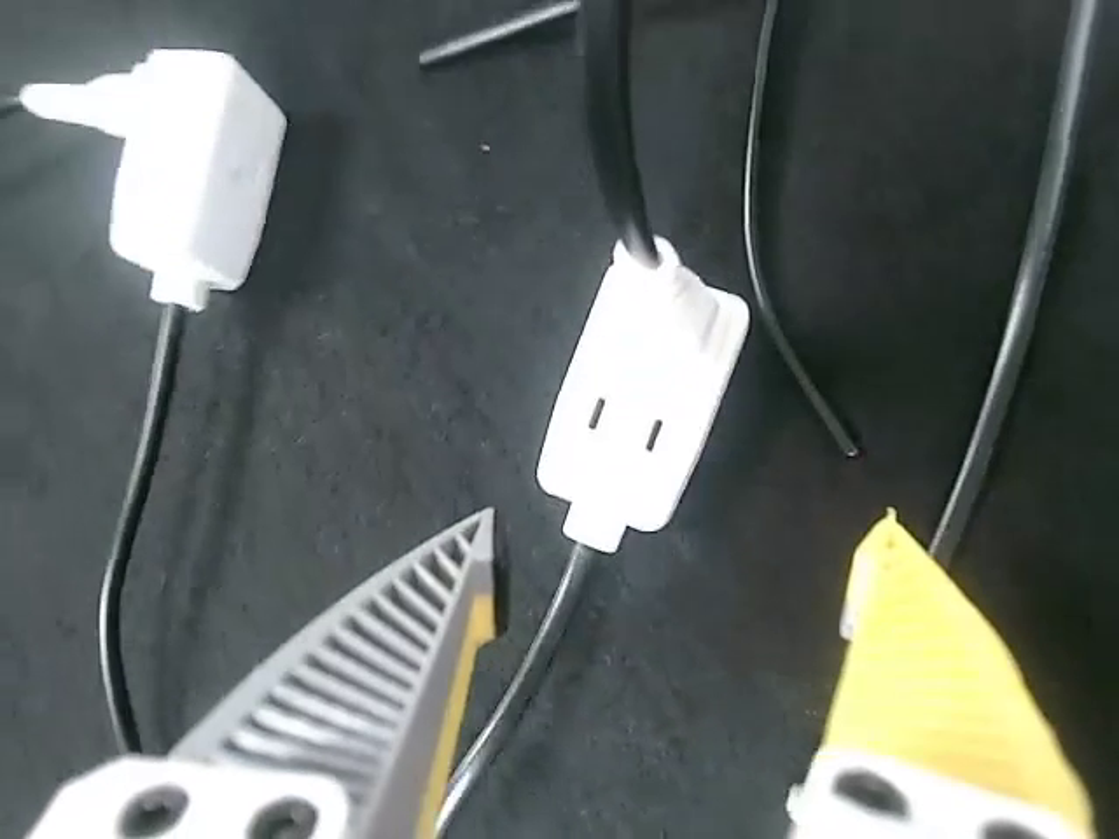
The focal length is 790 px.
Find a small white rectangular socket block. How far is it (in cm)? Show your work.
Position in the image: (661, 339)
Opposite edges: (569, 371), (711, 425)
Span in pixels = √((711 − 569)² + (425 − 371)²) = 152 px
Physical span ≈ 2.9 cm
Depth = focal length × physical span / span in pixels = 790 × 2.9 / 152 = 15.1 cm
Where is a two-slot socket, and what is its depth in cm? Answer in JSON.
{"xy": [600, 406], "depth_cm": 15.3}
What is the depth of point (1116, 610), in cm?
15.2
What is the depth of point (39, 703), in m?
0.204
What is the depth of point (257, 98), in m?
0.193
